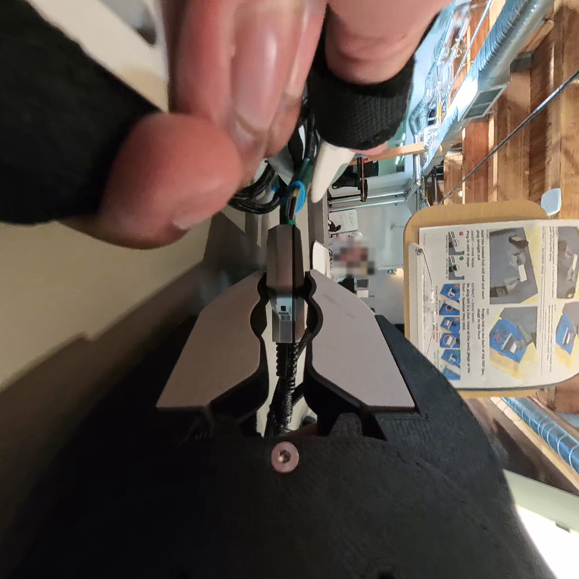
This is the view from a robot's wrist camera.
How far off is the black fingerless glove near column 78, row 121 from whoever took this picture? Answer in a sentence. In this image, the depth of the black fingerless glove near column 78, row 121 is roughly 0.026 m.
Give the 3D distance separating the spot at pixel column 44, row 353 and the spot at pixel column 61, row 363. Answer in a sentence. A straight line from the spot at pixel column 44, row 353 to the spot at pixel column 61, row 363 would be 0.005 m long.
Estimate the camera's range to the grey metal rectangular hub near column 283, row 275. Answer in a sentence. The grey metal rectangular hub near column 283, row 275 appears at a camera distance of 0.116 m.
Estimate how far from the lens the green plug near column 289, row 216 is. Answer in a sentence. Measured from the camera, the green plug near column 289, row 216 is 0.135 m away.
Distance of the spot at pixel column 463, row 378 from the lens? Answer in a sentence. Along the camera's viewing axis, the spot at pixel column 463, row 378 is 0.422 m out.
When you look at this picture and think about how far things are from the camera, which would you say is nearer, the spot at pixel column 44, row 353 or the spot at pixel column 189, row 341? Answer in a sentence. Comparing the spot at pixel column 44, row 353 and the spot at pixel column 189, row 341, the smaller distance from the camera belongs to the spot at pixel column 44, row 353.
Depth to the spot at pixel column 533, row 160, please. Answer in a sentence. The scene depth at the spot at pixel column 533, row 160 is 3.400 m.
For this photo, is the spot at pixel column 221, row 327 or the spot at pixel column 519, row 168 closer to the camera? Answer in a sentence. For the spot at pixel column 221, row 327 versus the spot at pixel column 519, row 168, closer to the camera is the spot at pixel column 221, row 327.
